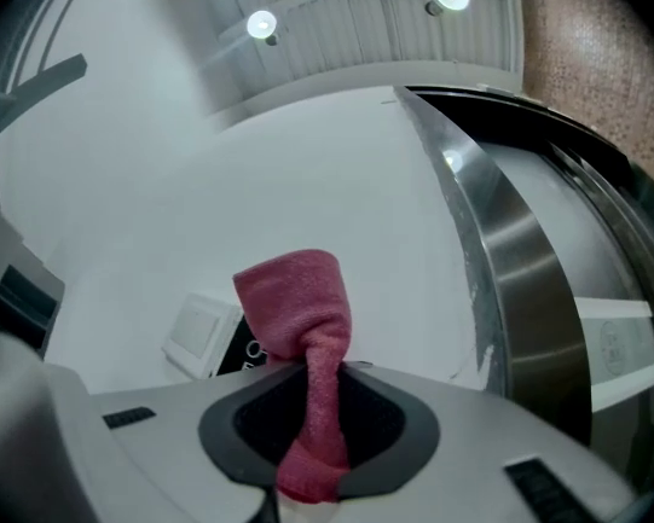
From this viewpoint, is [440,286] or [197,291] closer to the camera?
[440,286]

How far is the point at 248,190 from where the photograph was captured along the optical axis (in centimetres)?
34.6

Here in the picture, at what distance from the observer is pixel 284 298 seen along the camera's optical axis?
0.345 ft

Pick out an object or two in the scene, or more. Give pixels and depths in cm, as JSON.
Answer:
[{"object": "cloth", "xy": [302, 337], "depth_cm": 9.7}, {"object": "switch", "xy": [203, 332], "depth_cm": 15.4}]

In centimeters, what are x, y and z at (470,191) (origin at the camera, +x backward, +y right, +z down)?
(-16.3, 15.7, -7.7)

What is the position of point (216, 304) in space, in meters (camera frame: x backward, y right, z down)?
(-0.172, -0.117, 0.046)

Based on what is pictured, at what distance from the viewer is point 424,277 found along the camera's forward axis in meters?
0.150

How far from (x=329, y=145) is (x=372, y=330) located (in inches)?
17.25

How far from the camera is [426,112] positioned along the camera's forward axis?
39.1 centimetres

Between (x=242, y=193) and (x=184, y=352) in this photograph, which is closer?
(x=184, y=352)

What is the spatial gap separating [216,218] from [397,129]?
0.487 metres

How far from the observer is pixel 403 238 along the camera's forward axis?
0.182 metres

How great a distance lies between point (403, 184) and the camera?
242 millimetres

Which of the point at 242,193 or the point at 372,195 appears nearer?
the point at 372,195

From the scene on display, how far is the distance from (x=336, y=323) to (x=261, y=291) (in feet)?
0.163

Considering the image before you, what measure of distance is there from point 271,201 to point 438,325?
0.291 metres

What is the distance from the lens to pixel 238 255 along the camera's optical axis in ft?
0.741

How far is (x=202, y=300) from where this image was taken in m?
0.181
